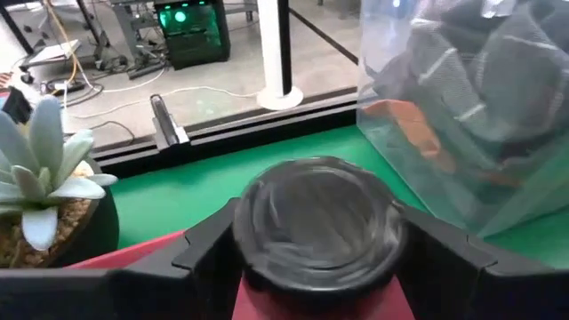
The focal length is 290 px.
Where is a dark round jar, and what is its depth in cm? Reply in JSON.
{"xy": [316, 221], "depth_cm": 7.6}
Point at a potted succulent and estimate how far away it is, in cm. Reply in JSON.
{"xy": [40, 178], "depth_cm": 11.5}
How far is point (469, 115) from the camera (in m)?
0.14
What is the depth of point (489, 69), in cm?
12.3
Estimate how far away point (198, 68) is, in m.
2.39
